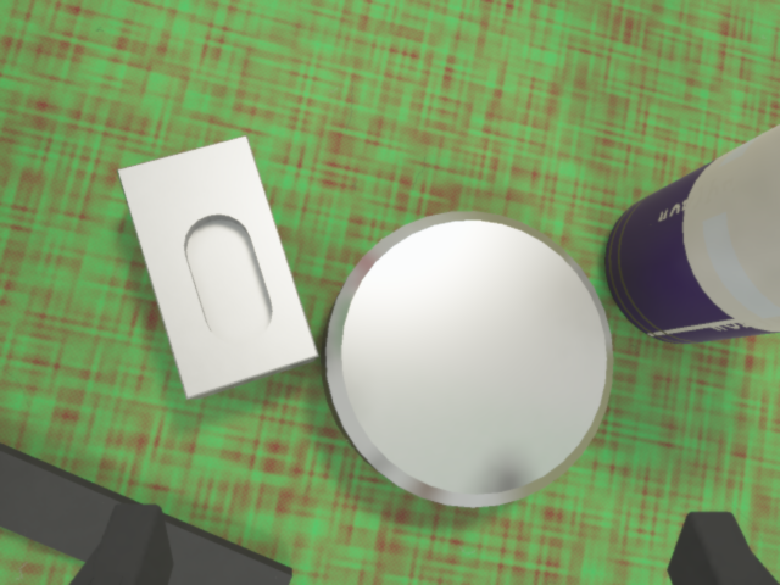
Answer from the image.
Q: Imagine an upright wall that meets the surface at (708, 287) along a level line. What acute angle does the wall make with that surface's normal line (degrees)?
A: 90
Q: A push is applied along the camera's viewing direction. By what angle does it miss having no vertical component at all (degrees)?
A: 78
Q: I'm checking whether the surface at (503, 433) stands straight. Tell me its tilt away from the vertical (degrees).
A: 90
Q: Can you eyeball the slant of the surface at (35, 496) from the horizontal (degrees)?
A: 0
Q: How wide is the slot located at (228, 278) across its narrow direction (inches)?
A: 0.7
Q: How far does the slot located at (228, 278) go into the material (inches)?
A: 0.3
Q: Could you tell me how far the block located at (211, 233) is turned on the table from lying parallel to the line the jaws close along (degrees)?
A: 70
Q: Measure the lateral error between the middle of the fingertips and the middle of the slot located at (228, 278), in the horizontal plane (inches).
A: 2.9
